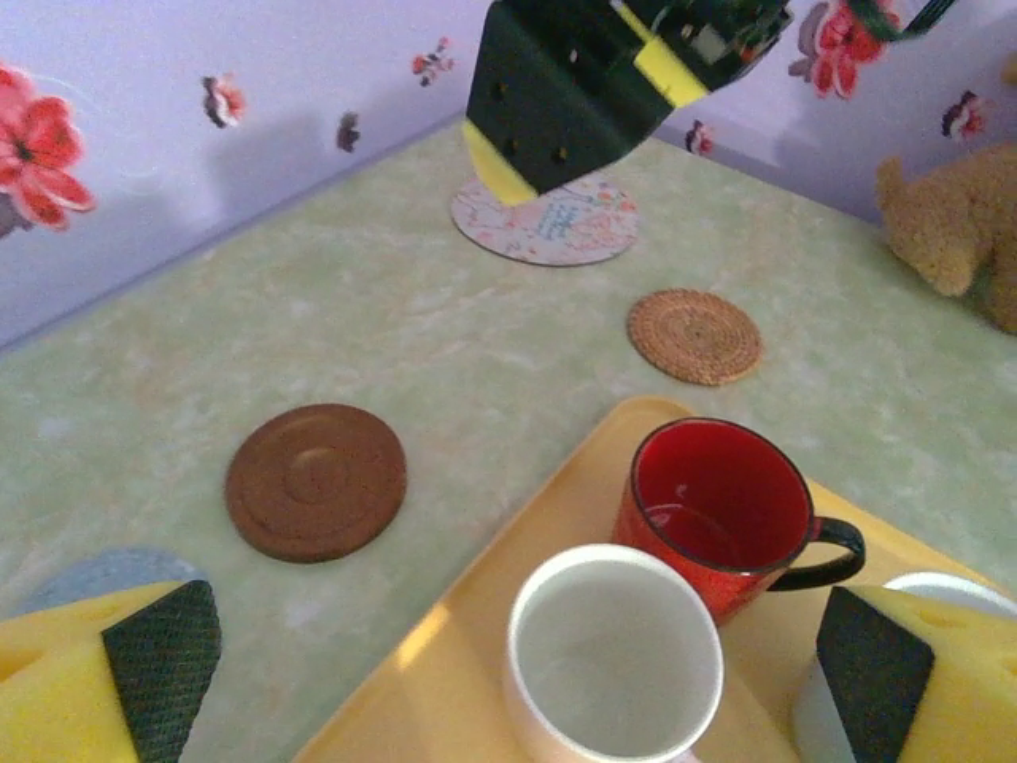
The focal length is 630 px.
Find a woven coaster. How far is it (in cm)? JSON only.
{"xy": [693, 334], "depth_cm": 50.0}
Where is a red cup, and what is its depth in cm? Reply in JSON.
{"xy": [715, 501], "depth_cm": 36.6}
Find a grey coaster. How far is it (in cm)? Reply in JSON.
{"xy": [118, 568], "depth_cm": 34.0}
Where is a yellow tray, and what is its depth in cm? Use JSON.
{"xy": [429, 706], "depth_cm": 30.7}
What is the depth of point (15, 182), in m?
0.428
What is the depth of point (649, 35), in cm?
18.7
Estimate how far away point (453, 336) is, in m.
0.487
